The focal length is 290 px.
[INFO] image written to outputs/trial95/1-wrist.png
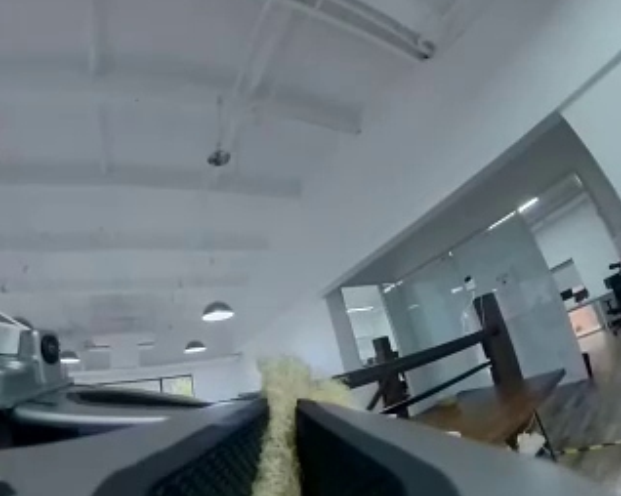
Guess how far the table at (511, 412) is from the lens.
0.82 m.
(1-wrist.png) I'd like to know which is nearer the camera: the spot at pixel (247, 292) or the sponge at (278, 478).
The sponge at (278, 478).
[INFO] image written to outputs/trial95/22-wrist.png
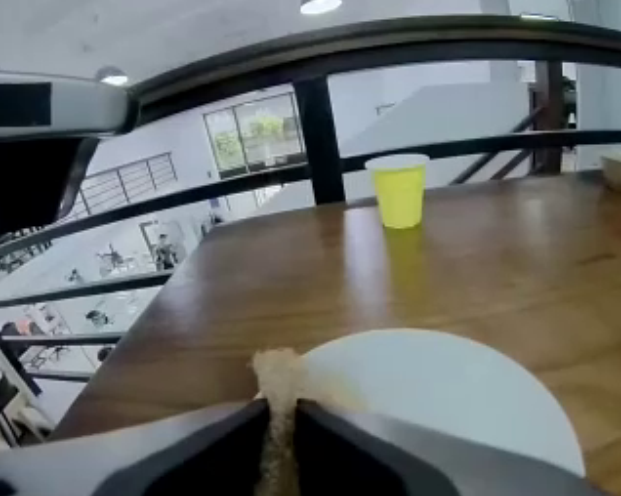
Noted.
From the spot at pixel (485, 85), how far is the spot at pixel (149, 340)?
2.52 m.
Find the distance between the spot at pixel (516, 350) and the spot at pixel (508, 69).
3.47 m.
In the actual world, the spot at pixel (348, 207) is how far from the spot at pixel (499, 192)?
0.23 m.
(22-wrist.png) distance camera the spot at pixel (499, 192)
0.40 m.
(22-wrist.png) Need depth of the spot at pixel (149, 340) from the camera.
0.22 m.
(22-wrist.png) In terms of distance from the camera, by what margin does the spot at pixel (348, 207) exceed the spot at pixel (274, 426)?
0.35 m.
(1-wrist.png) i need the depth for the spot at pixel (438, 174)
2.54 m.
